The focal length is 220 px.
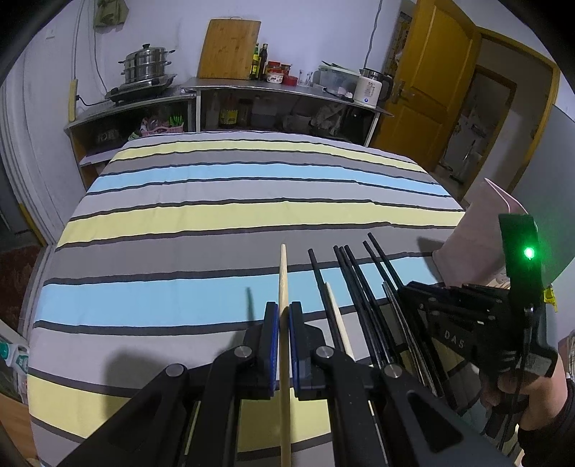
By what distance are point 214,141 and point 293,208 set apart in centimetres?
24.1

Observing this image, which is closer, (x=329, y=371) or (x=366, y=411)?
(x=366, y=411)

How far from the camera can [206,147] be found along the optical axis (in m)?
0.35

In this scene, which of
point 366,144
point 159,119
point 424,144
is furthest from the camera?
point 424,144

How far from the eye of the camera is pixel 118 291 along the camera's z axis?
15.8 centimetres

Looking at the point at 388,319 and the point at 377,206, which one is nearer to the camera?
the point at 388,319

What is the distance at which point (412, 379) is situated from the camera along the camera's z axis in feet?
0.19

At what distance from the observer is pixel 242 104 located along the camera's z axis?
113.4cm

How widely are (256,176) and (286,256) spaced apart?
0.15 meters

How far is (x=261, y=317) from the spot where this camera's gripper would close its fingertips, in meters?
0.05

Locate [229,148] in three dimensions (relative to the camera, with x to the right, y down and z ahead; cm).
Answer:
(-10.0, -18.5, 35.9)

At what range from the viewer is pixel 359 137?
132.0 centimetres

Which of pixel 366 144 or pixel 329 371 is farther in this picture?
pixel 366 144

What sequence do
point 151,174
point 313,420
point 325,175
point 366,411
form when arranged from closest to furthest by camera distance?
point 366,411, point 313,420, point 151,174, point 325,175

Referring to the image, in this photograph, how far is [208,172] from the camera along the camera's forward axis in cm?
29.6

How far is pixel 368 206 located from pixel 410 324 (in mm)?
183

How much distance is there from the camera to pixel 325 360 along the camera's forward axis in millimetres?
75

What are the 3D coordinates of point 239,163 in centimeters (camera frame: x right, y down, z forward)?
(-7.3, -13.9, 32.6)

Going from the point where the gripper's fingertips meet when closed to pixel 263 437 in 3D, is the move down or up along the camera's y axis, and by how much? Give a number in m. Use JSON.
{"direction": "down", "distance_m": 0.096}

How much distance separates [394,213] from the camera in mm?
311

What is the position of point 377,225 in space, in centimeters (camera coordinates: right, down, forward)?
(12.5, -3.4, 28.0)

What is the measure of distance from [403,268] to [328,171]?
0.673 feet

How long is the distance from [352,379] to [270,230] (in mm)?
191

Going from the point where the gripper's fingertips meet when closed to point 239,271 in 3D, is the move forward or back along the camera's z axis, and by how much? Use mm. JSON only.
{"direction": "forward", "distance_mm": 70}

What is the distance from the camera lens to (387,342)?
0.17m

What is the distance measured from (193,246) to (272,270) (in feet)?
0.27

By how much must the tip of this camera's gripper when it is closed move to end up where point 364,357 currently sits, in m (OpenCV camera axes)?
(0.068, 0.056, 0.033)
